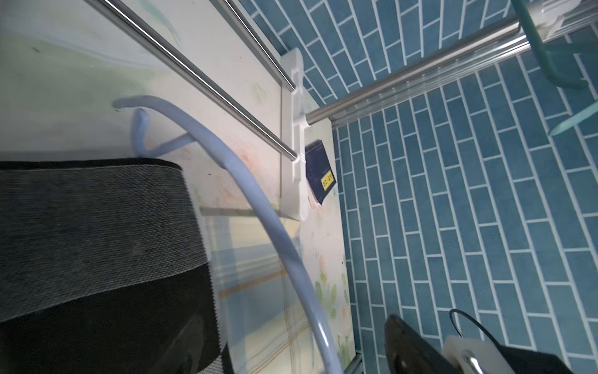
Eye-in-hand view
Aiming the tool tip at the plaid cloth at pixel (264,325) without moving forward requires 3.8 cm left and 19.3 cm down.
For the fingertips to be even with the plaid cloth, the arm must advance 12.8 cm.
